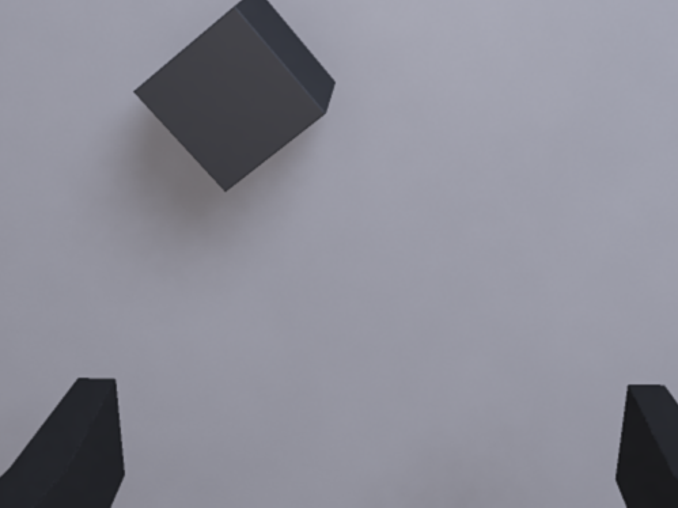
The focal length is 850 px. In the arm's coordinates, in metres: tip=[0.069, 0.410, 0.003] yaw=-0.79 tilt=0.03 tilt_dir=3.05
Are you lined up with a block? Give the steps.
Block: pixel (239, 91)
Where the gripper would land: (379, 303)
Error right in the picture ≈ -0.026 m
Error up in the picture ≈ 0.057 m
Picture right, in the arm's axes = (cos(yaw), sin(yaw)) = (cos(-0.79), sin(-0.79)) = (0.704, -0.710)
Picture up, in the arm's axes = (-sin(yaw), cos(yaw)) = (0.710, 0.704)
Move = error right × picture right + error up × picture up = -0.026 × (0.704, -0.710) + 0.057 × (0.710, 0.704) = (0.022, 0.059) m
Target = tip + move = (0.069, 0.410) + (0.022, 0.059) = (0.091, 0.469) m
Length of the move = √(0.022² + 0.059²) = 0.063 m
Lined up (within 0.02 m)? 0.063 ≥ 0.02, so no
